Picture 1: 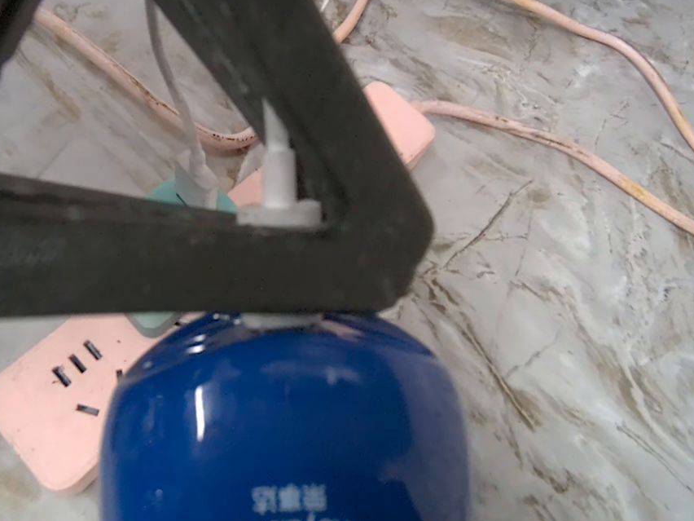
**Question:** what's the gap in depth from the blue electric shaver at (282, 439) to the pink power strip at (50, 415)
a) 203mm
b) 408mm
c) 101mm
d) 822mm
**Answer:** c) 101mm

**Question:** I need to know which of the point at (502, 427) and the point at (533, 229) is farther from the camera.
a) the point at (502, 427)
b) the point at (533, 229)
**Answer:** b) the point at (533, 229)

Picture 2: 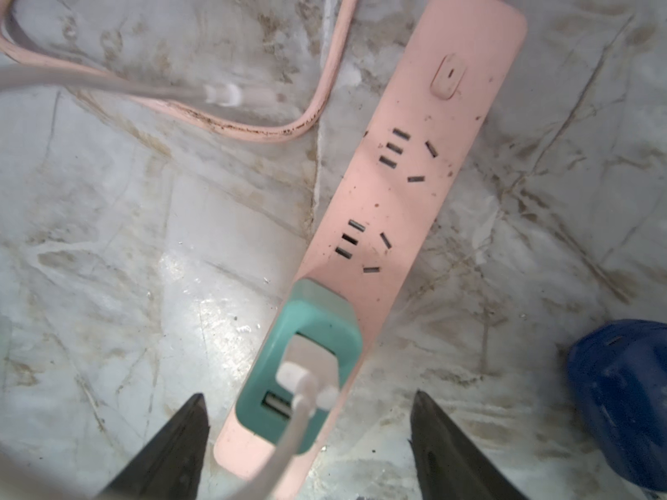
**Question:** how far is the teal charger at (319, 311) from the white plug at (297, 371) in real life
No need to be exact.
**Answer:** 19mm

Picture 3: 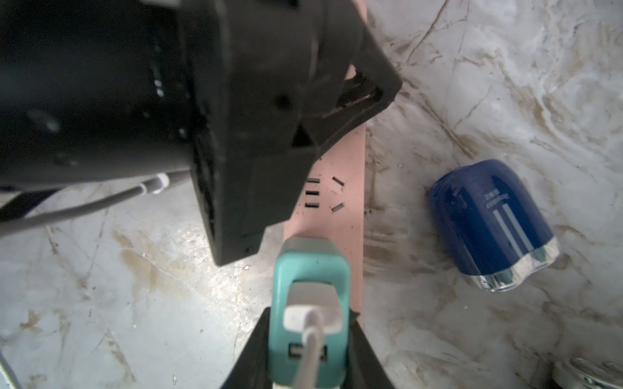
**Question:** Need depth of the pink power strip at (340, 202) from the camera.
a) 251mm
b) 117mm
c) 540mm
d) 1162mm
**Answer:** b) 117mm

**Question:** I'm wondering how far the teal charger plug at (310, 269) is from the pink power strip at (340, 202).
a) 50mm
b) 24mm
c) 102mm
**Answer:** a) 50mm

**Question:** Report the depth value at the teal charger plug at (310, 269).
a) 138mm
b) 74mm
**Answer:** b) 74mm

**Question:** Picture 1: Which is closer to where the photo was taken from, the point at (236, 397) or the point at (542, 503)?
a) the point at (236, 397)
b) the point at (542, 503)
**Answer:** a) the point at (236, 397)

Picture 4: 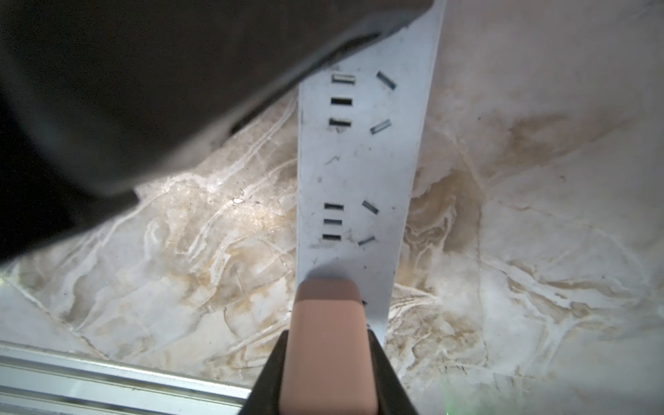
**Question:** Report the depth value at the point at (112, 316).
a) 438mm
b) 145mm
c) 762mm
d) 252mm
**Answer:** b) 145mm

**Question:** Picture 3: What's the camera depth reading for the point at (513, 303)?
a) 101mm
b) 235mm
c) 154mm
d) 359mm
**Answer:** c) 154mm

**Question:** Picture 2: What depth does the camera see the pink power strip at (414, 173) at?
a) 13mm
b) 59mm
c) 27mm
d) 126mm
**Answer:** d) 126mm

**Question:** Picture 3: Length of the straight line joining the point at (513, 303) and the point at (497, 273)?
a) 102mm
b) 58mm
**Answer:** b) 58mm

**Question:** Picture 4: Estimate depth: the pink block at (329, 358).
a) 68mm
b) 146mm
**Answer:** a) 68mm

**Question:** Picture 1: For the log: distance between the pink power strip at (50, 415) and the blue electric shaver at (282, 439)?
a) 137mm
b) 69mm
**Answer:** a) 137mm

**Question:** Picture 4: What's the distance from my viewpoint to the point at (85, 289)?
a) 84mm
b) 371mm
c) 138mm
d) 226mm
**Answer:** c) 138mm

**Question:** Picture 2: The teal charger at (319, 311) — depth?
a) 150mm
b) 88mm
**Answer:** b) 88mm

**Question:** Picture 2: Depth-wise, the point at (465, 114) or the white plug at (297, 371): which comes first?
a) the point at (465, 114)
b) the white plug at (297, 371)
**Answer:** b) the white plug at (297, 371)

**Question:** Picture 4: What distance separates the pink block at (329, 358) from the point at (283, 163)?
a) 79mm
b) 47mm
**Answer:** a) 79mm

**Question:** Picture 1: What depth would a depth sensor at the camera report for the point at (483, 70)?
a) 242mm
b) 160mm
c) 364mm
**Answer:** c) 364mm

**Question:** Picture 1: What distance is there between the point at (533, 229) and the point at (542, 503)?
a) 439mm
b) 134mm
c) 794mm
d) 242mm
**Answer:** b) 134mm

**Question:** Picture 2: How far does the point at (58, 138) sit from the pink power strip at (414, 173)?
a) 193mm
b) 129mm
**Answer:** a) 193mm

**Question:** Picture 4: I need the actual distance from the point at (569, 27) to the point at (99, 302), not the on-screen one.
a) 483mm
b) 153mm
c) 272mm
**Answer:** c) 272mm

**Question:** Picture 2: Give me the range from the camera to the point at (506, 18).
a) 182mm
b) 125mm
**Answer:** b) 125mm

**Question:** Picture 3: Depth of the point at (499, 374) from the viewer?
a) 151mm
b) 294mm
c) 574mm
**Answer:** a) 151mm

